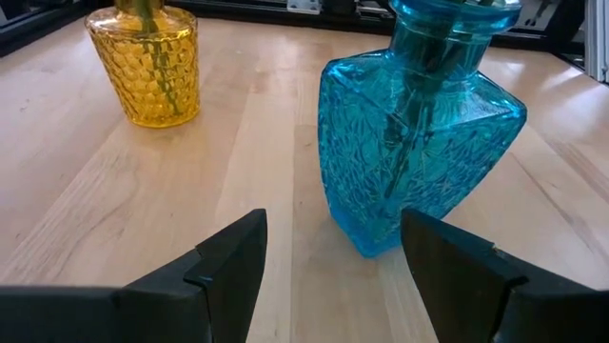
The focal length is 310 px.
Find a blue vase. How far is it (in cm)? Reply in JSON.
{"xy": [418, 143], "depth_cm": 10.2}
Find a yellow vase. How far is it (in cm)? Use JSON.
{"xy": [147, 62], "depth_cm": 21.7}
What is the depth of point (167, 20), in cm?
22.0
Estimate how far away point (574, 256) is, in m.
0.19
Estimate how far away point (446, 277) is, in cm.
7.8
